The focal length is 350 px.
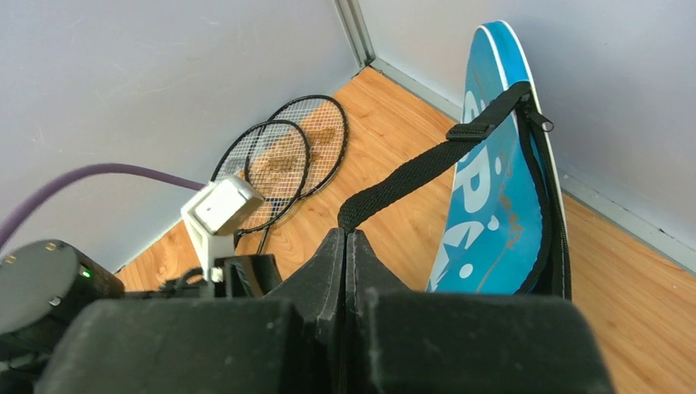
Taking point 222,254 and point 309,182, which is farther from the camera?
point 309,182

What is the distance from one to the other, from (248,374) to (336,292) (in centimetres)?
5.2

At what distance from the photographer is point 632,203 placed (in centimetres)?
42.0

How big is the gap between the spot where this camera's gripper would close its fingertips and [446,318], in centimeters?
11.7

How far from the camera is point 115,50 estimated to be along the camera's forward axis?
0.491 metres

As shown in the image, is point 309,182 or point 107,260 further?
point 107,260

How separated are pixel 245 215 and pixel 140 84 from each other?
40.2cm

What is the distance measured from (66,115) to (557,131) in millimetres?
675

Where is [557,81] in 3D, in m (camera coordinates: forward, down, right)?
(0.385, -0.125, 0.236)

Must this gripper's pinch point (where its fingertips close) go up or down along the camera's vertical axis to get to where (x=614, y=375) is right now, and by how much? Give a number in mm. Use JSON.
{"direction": "down", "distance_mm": 165}

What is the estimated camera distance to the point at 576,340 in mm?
32

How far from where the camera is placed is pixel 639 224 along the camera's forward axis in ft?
1.383

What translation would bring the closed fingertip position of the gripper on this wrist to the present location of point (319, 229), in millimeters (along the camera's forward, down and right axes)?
(402, 36, -33)

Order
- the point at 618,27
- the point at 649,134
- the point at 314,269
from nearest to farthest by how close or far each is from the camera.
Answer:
the point at 314,269, the point at 618,27, the point at 649,134

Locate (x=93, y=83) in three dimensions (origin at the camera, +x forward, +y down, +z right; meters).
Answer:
(0.499, -0.160, -0.360)

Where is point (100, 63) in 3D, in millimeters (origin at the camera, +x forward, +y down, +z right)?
(491, -185, -344)

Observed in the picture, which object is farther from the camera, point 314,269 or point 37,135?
point 37,135

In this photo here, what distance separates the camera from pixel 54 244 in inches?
8.03

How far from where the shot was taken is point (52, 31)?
0.442 metres

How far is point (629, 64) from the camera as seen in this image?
0.308 m

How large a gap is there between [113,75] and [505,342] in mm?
621

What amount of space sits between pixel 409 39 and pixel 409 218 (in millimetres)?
297

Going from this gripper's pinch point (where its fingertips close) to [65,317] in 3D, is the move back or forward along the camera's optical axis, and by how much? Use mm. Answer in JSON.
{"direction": "forward", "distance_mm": 38}

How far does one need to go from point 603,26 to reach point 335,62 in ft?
1.626

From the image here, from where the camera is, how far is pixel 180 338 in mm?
32

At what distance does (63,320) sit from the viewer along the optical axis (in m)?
0.188

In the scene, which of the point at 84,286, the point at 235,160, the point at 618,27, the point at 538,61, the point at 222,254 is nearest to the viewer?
the point at 84,286
